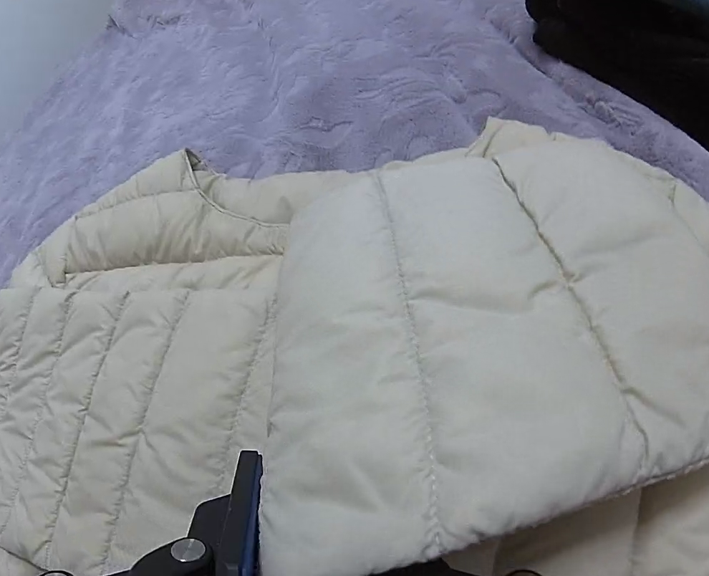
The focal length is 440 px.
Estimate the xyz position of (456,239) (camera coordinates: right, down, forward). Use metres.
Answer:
(0.027, -0.013, 0.116)

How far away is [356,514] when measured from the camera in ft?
0.237

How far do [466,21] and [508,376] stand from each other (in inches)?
12.86

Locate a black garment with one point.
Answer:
[692,74]

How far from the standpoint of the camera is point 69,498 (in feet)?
0.451

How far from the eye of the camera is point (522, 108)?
0.226 m

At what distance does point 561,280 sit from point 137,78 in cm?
54.8

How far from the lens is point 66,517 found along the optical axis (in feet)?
0.438

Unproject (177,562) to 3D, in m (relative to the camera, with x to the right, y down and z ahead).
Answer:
(-0.031, 0.049, 0.063)

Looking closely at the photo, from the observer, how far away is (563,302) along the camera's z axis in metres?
0.099

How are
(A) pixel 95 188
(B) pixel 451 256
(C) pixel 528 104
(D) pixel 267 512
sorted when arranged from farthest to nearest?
1. (A) pixel 95 188
2. (C) pixel 528 104
3. (B) pixel 451 256
4. (D) pixel 267 512

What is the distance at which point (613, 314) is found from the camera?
0.095m

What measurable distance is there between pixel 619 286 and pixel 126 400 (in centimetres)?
17.3

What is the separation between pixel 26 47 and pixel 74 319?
1.317m

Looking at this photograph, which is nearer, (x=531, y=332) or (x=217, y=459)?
(x=531, y=332)

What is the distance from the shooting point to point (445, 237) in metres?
0.117

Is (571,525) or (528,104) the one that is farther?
(528,104)

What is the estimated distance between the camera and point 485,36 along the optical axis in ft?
0.929
